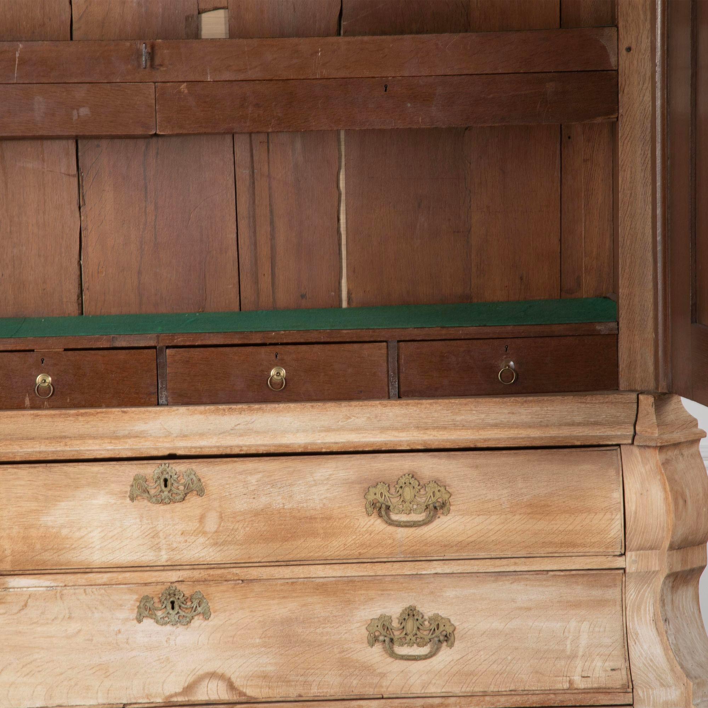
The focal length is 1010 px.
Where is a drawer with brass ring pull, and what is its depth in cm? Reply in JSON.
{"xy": [507, 366], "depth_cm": 160.7}
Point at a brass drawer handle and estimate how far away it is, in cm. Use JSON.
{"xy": [411, 633], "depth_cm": 157.8}
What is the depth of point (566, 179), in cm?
163.2
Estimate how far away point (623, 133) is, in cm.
157.8
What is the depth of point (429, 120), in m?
1.564
